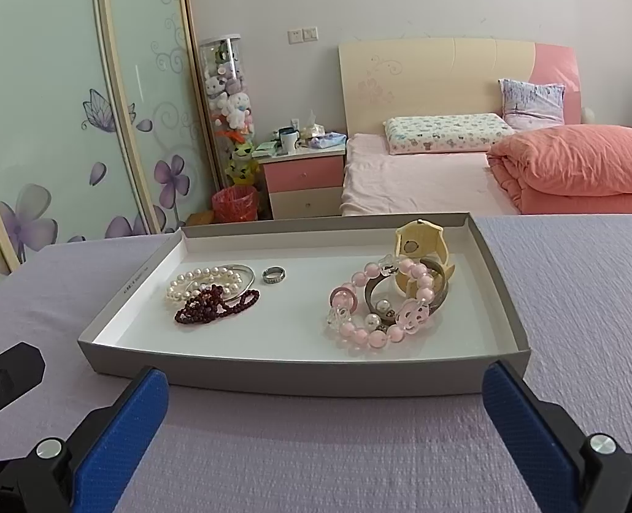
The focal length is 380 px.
**Question:** Camera-to-pixel x=138, y=299 range? Measure in cm. Round it.
**Answer:** 34 cm

**Question:** What depth does the camera see pixel x=312, y=249 at? Measure in cm. Round it.
**Answer:** 40 cm

**Question:** How far from the camera would you say pixel x=14, y=253 is? Measure in cm. Round it.
**Answer:** 86 cm

**Question:** How distant is pixel x=14, y=253 from pixel x=562, y=111? Measure in cm. Round it.
**Answer:** 269 cm

**Question:** Would you say pixel x=219, y=176 is behind pixel x=56, y=307, depth-wise, from the camera's view? True or false?
**Answer:** True

